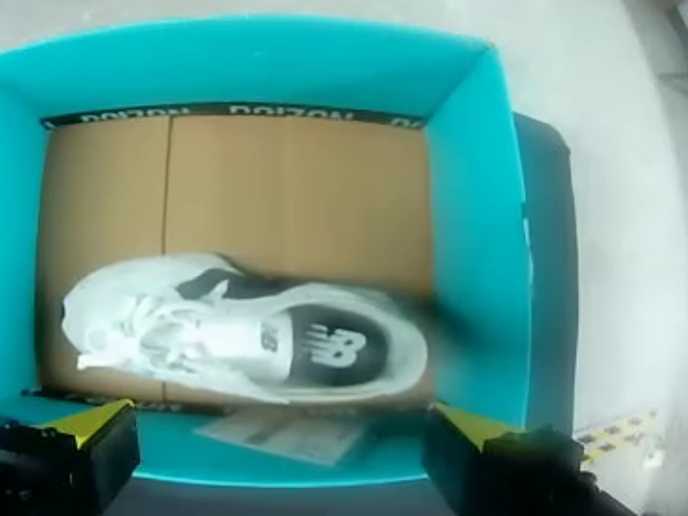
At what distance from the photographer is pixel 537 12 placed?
45.1 centimetres

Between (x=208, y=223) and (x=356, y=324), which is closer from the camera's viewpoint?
(x=356, y=324)

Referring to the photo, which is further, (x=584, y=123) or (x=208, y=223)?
(x=584, y=123)

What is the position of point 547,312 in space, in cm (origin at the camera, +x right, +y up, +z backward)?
(23.1, -5.9, -40.5)

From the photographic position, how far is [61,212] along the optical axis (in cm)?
31.6

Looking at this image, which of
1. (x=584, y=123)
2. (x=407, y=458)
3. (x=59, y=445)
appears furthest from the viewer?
(x=584, y=123)

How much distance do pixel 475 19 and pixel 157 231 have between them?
0.45 metres

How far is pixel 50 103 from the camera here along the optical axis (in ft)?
0.89

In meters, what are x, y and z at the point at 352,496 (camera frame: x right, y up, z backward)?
(0.016, -0.237, -0.350)

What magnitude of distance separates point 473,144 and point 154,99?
0.27 metres

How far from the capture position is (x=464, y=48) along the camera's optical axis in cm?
24.8

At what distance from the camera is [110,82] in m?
0.26

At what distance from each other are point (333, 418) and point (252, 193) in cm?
21.0

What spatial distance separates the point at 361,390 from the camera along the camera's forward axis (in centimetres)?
26.7

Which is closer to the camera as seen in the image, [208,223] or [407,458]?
[407,458]

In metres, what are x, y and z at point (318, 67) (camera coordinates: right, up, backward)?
(-0.016, 0.144, -0.277)

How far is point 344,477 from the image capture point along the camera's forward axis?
0.677 feet

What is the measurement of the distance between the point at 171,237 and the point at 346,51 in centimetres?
22.0

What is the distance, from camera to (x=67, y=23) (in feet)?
1.09

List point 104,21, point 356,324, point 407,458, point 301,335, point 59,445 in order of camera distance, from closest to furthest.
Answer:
point 59,445 → point 407,458 → point 301,335 → point 356,324 → point 104,21

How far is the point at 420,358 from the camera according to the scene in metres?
0.25

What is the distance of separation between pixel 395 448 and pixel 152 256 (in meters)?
0.26

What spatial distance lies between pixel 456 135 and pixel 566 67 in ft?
0.99
